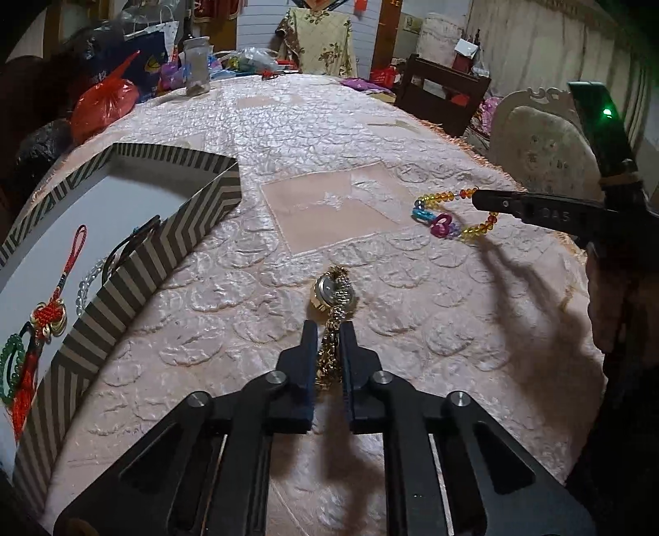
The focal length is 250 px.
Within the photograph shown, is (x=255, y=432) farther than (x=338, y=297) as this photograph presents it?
No

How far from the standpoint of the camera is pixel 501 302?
6.25 inches

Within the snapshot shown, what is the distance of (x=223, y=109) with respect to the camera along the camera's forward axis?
15.34 inches

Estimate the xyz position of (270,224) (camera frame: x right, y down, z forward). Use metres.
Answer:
(-0.041, -0.033, 0.184)

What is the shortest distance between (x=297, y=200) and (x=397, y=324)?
12.9 cm

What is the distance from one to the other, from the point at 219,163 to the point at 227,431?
0.621 feet

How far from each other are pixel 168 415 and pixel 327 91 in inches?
26.88

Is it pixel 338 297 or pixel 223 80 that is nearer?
pixel 338 297

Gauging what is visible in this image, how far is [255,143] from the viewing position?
0.28m

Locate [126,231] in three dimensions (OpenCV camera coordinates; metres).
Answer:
(-0.170, -0.033, 0.166)

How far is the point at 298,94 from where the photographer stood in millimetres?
477

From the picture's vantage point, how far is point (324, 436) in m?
0.10

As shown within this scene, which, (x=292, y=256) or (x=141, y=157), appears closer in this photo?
(x=292, y=256)

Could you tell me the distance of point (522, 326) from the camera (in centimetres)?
14.6

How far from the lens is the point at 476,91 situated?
24.03 inches

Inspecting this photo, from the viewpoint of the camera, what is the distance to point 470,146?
1.185 ft

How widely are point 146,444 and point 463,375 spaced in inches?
5.96
